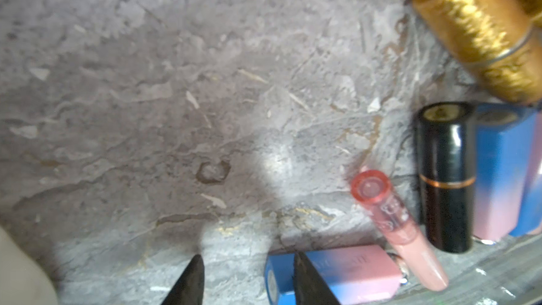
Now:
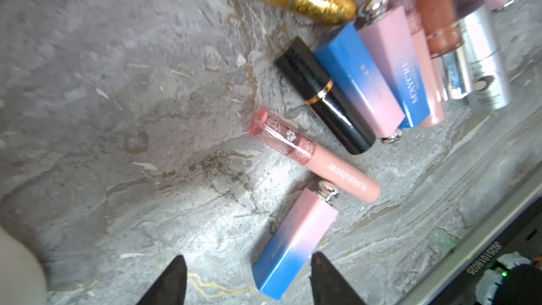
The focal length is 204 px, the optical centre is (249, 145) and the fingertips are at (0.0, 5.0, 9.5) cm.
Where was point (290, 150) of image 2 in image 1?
[393, 230]
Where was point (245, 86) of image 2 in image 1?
[364, 137]
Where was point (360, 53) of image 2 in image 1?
[521, 152]
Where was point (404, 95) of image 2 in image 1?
[529, 206]
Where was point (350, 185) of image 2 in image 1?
[431, 273]
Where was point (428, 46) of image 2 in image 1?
out of view
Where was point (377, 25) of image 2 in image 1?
out of view
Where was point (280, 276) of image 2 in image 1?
out of view
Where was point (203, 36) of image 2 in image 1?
[347, 62]
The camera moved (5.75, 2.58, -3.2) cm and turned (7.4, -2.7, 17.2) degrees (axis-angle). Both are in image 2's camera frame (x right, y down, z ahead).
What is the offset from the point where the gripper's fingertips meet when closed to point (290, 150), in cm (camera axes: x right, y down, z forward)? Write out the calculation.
Match in image 1: (393, 230)
Lens distortion: small
With the camera's turn undone = (393, 230) rotated by (-7.4, 2.7, -17.2) degrees = (441, 213)
Disparity in x = 441 − 290 = 151 px
Pixels from centre = 441 − 249 = 192 px
Depth = (focal length × move right − pixels from centre × move ahead) / disparity = (204 × 5.75 − 192 × (-3.2)) / 151 = (1173 − (-614.4)) / 151 = 1787.4 / 151 = 11.8 cm
Right of the camera = (x − centre x) × depth / focal length = (290 − 249) × 11.8 / 204 = 2.4 cm
Down from the camera = (y − centre y) × depth / focal length = (150 − 145) × 11.8 / 204 = 0.3 cm
From the fingertips = (right, down, depth) − fingertips = (2.4, 0.3, 11.8) − (0.0, 5.0, 9.5) = (2.4, -4.7, 2.3) cm
Is that point where the fingertips would close? no
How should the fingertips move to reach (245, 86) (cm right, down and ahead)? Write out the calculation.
Match in image 1: (364, 137)
Lens distortion: small
With the camera's turn undone = (364, 137) rotated by (-7.4, 2.7, -17.2) degrees = (372, 127)
Disparity in x = 372 − 245 = 127 px
Pixels from centre = 372 − 249 = 123 px
Depth = (focal length × move right − pixels from centre × move ahead) / disparity = (204 × 5.75 − 123 × (-3.2)) / 127 = (1173 − (-393.6)) / 127 = 1566.6 / 127 = 12.3 cm
Right of the camera ≈ -0.2 cm
Down from the camera ≈ -3.4 cm
From the fingertips = (right, down, depth) − fingertips = (-0.2, -3.4, 12.3) − (0.0, 5.0, 9.5) = (-0.2, -8.4, 2.8) cm
Is that point where the fingertips would close? no
